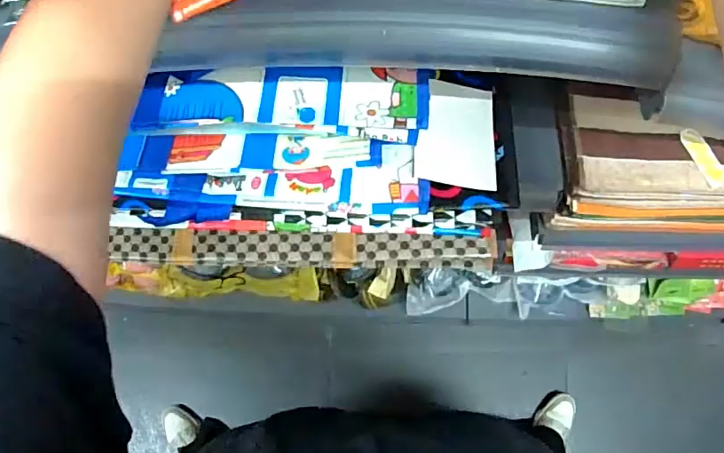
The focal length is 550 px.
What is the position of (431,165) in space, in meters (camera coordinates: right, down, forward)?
(0.066, -0.058, 0.513)

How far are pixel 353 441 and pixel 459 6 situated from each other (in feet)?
1.183

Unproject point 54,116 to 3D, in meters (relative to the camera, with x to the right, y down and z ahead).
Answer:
(-0.124, -0.045, 0.191)

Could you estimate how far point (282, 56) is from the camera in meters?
0.440

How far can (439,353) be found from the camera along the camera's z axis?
1.217 meters

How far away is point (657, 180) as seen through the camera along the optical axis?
1.899 ft

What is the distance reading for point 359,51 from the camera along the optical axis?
0.440 meters

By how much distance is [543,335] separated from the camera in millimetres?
1200

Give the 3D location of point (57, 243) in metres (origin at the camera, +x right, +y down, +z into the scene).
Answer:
(-0.121, 0.006, 0.193)

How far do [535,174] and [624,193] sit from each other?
0.753ft

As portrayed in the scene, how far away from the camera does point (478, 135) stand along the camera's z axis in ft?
1.754

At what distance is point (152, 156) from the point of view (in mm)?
535

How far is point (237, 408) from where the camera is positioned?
1.312m

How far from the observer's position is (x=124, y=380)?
1.278 metres
